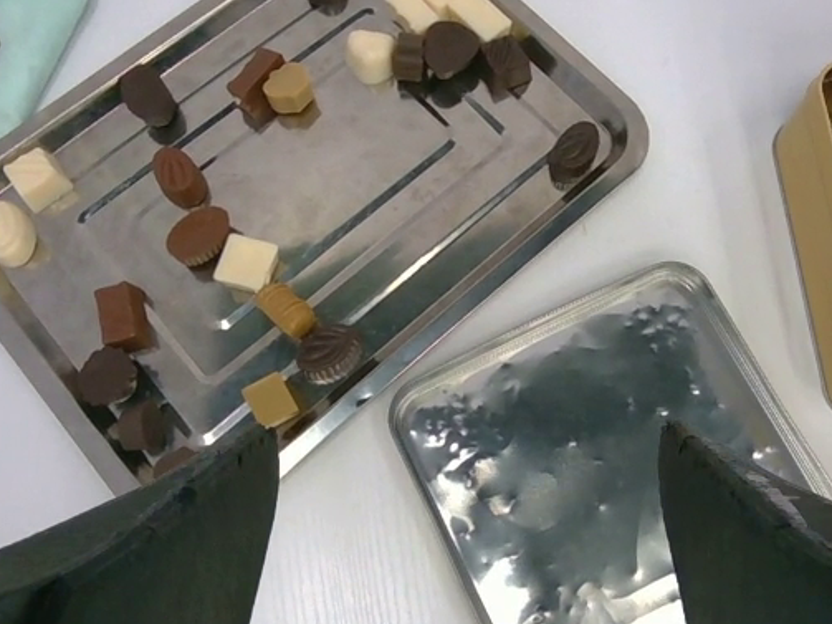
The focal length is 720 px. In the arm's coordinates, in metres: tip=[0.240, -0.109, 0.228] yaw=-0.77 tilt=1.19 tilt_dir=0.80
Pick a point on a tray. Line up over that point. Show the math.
Tray: at (425, 179)
Going straight down, the gripper lands at: (476, 517)
Error right in the image: about -0.027 m
Error up in the image: about 0.187 m
Image right, in the arm's axes = (cos(yaw), sin(yaw)) = (cos(-0.77), sin(-0.77)) = (0.718, -0.696)
Image up, in the arm's axes = (-sin(yaw), cos(yaw)) = (0.696, 0.718)
Move = error right * image right + error up * image up = -0.027 * (0.718, -0.696) + 0.187 * (0.696, 0.718) = (0.111, 0.153) m
Target = tip + move = (0.240, -0.109) + (0.111, 0.153) = (0.351, 0.044) m
Distance to move = sqrt(0.111^2 + 0.153^2) = 0.189 m
Lined up already (within 0.02 m)? 0.189 >= 0.02, so no
